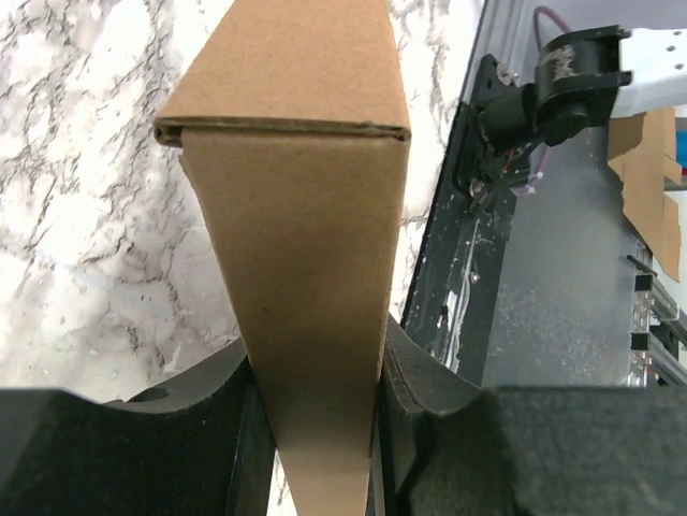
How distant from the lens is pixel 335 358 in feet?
0.282

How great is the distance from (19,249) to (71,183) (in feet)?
0.149

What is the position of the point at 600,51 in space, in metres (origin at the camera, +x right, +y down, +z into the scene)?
(0.232, -0.194, 0.381)

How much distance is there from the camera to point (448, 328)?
0.426 meters

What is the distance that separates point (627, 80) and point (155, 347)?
0.432m

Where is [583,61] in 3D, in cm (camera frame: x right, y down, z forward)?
(21.6, -18.4, 38.1)

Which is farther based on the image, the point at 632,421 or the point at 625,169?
the point at 625,169

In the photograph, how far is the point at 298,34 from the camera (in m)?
0.070

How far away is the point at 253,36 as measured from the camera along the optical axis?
6.9 centimetres

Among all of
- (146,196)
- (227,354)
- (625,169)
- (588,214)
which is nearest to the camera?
(227,354)

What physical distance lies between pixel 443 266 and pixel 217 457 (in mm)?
384

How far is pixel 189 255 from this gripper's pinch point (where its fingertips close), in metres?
0.161

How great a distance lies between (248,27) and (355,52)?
21 mm

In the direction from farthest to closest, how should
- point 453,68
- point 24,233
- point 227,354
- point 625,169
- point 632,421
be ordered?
point 625,169 → point 453,68 → point 24,233 → point 227,354 → point 632,421

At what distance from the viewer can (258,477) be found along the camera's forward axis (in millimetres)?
103

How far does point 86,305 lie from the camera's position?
237mm

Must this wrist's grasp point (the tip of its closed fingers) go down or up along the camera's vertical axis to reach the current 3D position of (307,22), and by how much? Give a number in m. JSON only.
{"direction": "up", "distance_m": 0.061}

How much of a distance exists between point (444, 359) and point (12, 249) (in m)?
0.352

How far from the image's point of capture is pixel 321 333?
0.080 meters

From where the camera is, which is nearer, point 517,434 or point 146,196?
point 517,434

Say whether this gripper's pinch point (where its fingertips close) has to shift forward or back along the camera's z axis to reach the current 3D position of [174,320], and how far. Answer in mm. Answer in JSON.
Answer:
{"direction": "forward", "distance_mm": 116}

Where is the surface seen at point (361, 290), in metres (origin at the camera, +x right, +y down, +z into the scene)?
(0.002, 0.005, 0.071)

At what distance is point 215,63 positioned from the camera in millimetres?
61

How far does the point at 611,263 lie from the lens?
0.688 m

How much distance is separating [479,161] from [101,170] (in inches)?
14.82

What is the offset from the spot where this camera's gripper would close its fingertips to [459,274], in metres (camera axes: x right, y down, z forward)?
(0.126, -0.007, 0.297)
